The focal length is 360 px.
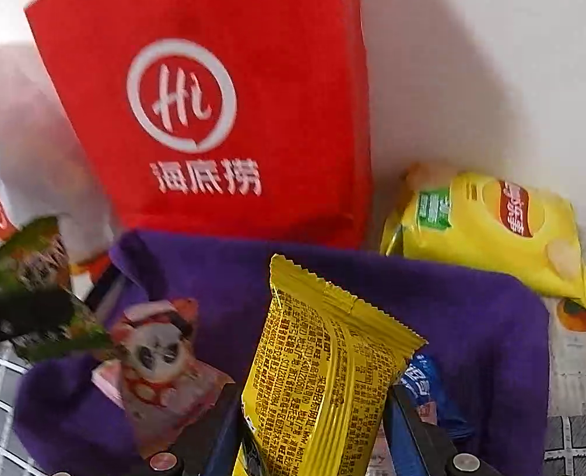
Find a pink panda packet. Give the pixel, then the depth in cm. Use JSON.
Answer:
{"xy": [162, 377], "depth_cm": 18.2}

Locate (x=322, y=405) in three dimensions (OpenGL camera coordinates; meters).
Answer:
(0.007, -0.042, -0.084)

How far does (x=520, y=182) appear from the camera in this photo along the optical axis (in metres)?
0.303

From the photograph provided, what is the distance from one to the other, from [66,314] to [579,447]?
0.994ft

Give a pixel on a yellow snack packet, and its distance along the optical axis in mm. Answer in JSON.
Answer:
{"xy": [325, 400], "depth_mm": 84}

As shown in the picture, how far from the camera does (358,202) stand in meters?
0.256

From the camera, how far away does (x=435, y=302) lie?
237 millimetres

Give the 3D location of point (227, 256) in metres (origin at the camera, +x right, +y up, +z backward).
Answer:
(-0.053, -0.015, -0.288)

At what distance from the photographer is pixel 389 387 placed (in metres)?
0.093

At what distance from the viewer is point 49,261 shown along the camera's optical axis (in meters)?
0.147

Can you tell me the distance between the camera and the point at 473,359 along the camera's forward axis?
204mm

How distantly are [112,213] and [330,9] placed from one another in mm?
291

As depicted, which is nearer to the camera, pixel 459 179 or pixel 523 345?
pixel 523 345

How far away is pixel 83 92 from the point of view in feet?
0.745

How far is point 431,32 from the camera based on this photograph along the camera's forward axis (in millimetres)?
242

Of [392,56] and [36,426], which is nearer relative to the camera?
[36,426]

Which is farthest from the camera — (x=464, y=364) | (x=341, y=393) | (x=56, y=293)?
(x=464, y=364)

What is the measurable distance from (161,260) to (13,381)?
0.188 meters

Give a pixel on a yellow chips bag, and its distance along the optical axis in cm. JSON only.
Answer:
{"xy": [495, 232], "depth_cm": 24.8}

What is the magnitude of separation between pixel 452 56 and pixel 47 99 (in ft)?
1.217
